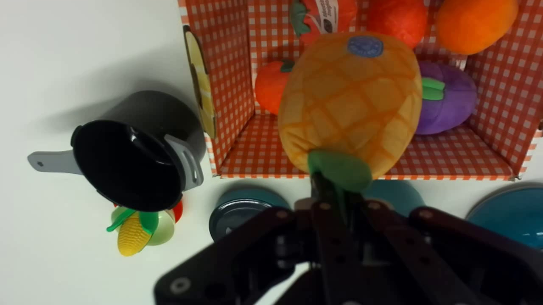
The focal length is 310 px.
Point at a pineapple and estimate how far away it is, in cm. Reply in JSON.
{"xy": [350, 101], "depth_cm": 15.1}
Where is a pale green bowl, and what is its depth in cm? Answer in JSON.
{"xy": [163, 232], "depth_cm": 40.6}
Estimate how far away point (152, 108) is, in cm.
30.3
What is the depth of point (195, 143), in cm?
32.8
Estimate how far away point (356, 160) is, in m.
0.150
